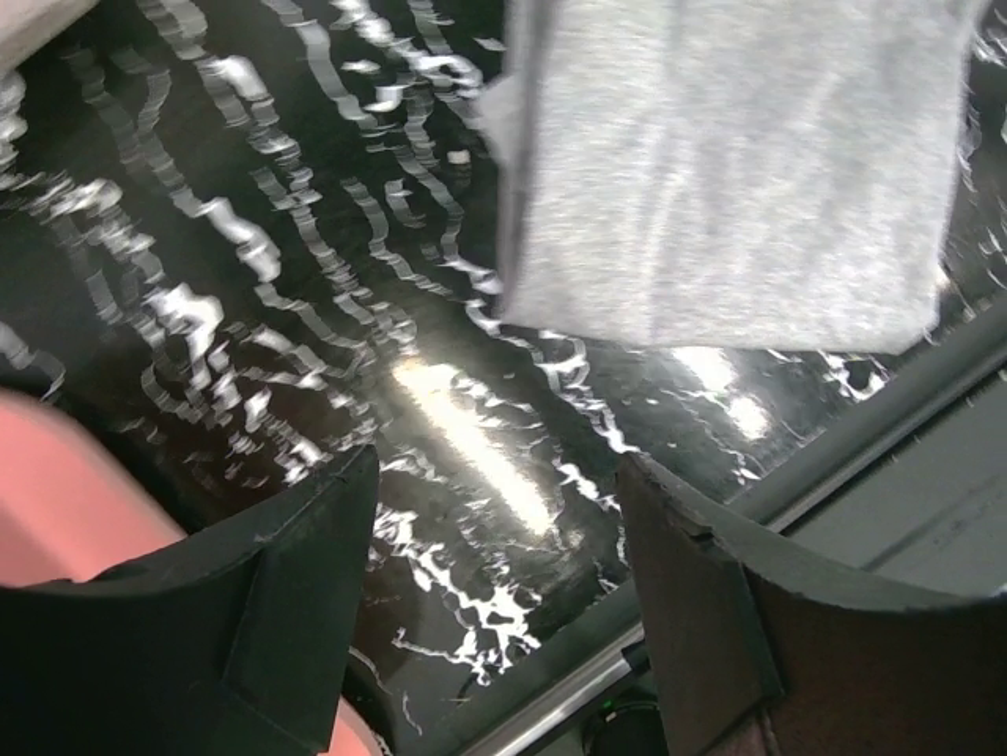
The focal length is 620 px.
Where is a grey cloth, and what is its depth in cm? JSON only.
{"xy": [732, 169], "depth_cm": 31.0}
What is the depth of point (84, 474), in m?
0.33
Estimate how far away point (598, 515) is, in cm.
37.4
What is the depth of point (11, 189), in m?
0.33
